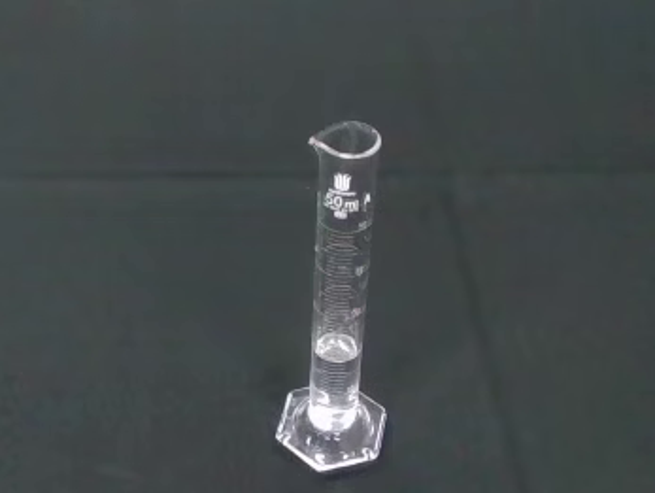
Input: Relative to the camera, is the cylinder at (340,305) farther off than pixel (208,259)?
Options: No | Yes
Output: No
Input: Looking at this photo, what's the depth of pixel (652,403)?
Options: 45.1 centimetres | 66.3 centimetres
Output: 66.3 centimetres
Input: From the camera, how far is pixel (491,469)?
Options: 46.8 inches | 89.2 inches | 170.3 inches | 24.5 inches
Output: 24.5 inches
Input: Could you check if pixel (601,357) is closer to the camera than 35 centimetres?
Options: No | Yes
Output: No
